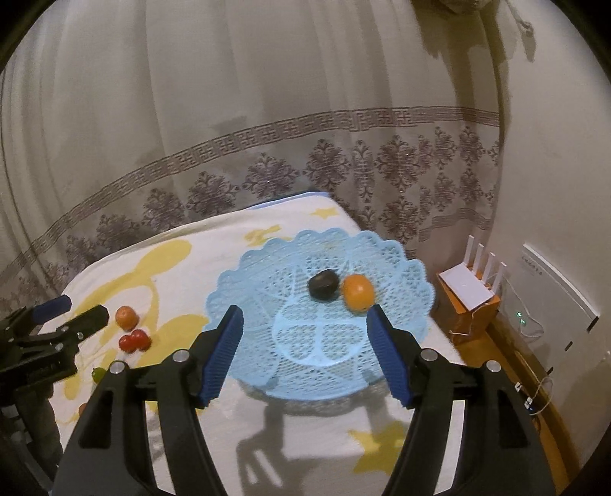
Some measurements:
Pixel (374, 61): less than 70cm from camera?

yes

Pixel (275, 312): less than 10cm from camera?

no

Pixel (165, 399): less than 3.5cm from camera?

no

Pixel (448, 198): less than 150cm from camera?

yes

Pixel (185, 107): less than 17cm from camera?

no

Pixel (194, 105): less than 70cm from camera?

yes

